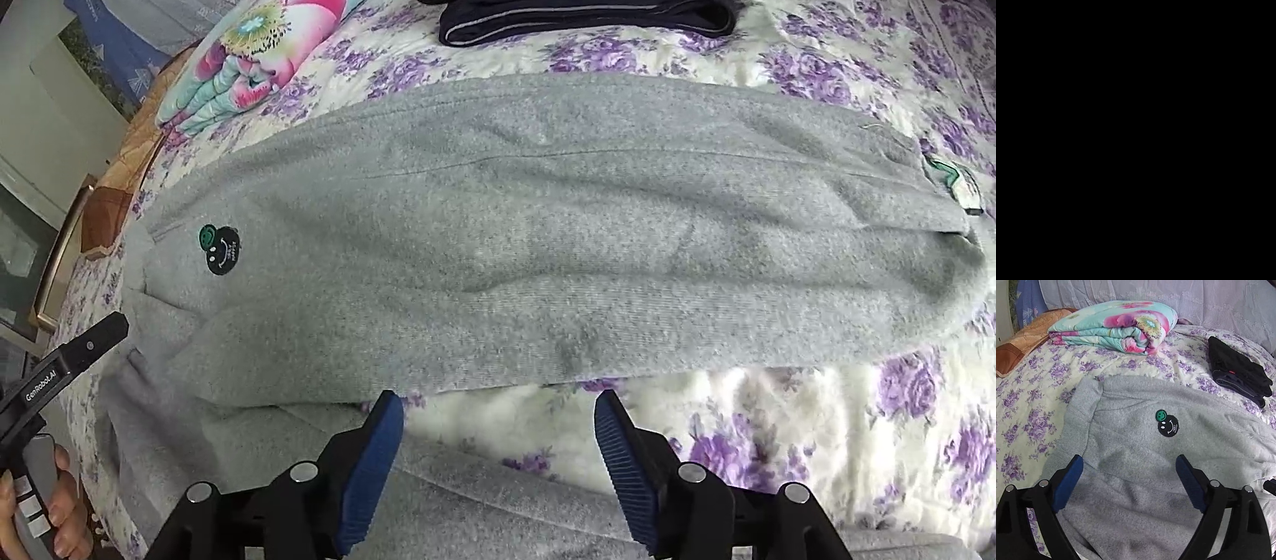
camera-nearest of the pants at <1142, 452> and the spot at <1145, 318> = the pants at <1142, 452>
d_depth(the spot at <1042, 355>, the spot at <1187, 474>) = 24 cm
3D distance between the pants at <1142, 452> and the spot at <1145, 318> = 37 cm
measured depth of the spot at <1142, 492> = 15 cm
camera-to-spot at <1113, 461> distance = 16 cm
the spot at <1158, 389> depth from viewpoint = 22 cm
